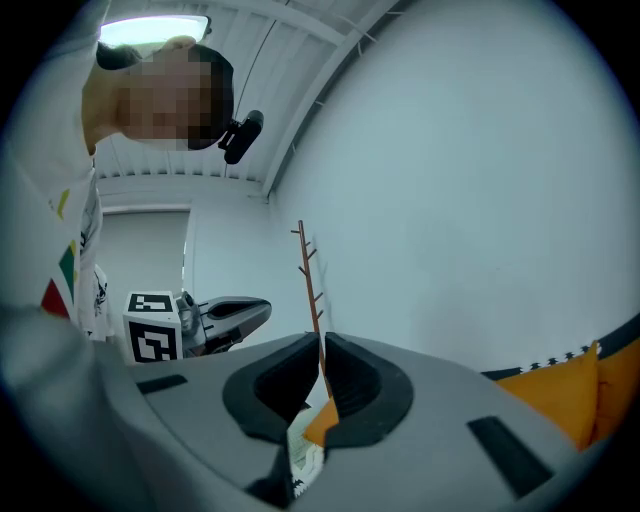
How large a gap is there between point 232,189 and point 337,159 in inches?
52.19

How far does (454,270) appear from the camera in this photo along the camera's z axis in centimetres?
44.7

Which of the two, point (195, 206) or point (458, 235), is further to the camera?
point (195, 206)

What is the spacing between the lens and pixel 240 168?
147.4 centimetres

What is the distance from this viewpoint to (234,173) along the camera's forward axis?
1.50 metres

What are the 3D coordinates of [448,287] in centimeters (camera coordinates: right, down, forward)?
(46.5, 11.5, 46.4)

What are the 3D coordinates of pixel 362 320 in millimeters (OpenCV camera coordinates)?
(224, 364, 812)

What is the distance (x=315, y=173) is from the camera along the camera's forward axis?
3.625 feet

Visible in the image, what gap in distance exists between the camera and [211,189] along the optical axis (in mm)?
1408

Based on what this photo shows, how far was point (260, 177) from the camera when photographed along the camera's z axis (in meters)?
1.69

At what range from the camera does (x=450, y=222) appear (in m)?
0.45

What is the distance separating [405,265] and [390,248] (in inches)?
4.17

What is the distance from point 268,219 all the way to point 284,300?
0.95 m

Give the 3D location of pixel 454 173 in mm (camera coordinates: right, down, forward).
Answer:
(482, -306, 411)

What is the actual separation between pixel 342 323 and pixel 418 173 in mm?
927

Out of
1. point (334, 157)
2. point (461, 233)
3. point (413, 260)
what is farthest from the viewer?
point (334, 157)

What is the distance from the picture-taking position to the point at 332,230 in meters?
0.98

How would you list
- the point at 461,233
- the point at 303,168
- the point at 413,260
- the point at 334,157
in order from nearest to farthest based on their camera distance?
the point at 461,233, the point at 413,260, the point at 334,157, the point at 303,168

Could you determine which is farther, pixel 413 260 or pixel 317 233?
pixel 317 233

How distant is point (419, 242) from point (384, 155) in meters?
0.46

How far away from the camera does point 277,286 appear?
1485mm

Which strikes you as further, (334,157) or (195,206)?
(195,206)

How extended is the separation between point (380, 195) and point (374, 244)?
0.804 feet
